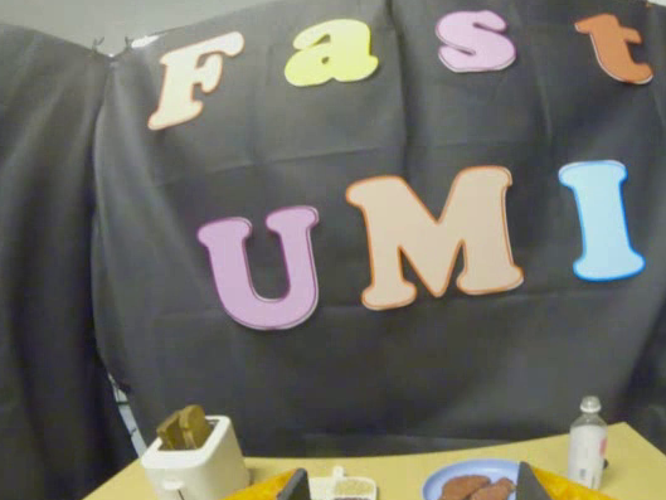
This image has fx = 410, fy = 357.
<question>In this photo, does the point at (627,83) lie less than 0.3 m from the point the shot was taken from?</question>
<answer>No</answer>
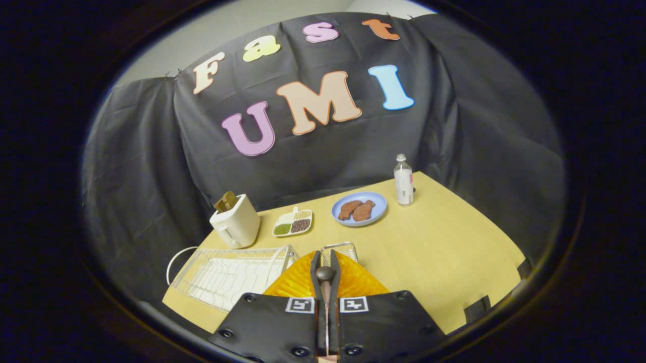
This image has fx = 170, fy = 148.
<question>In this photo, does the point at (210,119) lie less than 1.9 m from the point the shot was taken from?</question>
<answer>Yes</answer>
